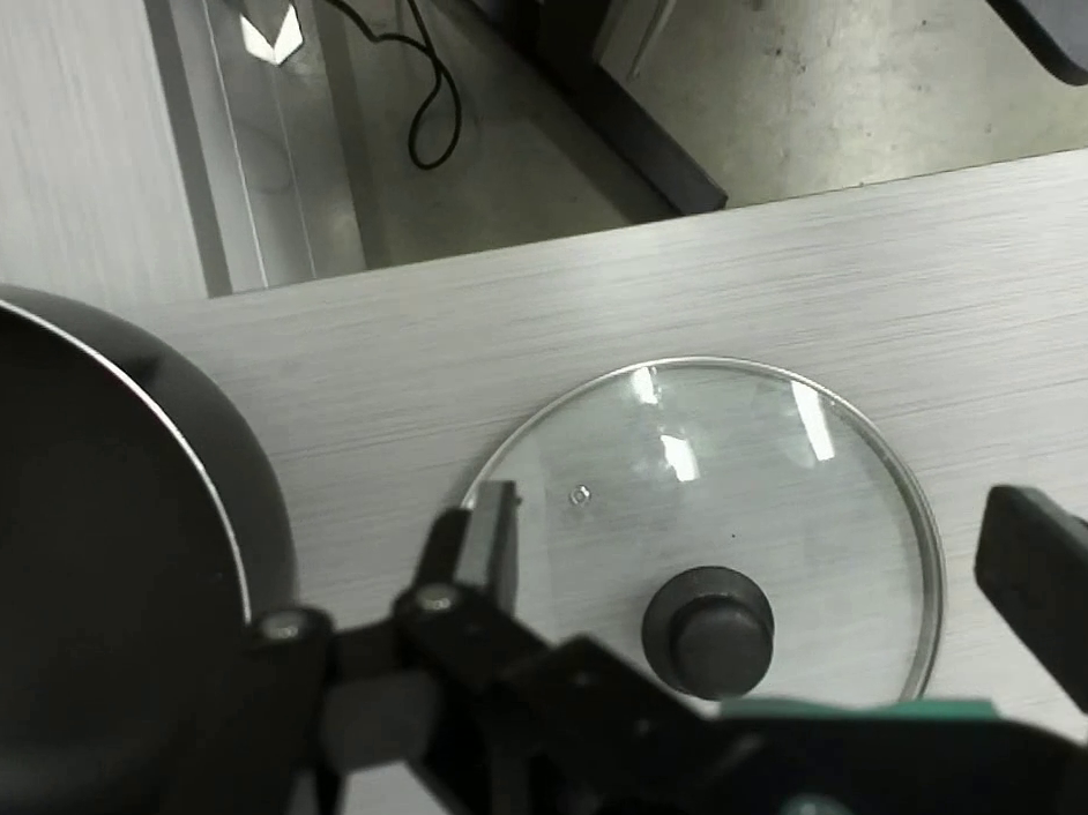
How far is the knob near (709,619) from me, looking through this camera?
Looks like 13.8 in.
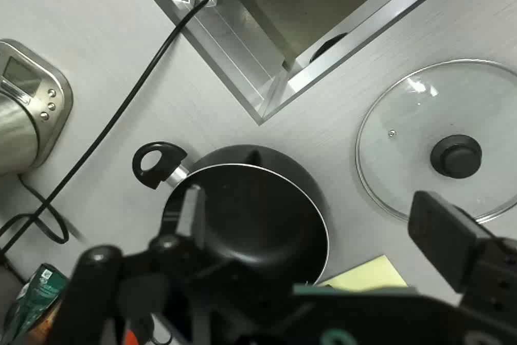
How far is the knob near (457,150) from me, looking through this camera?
Looks like 18.7 in.
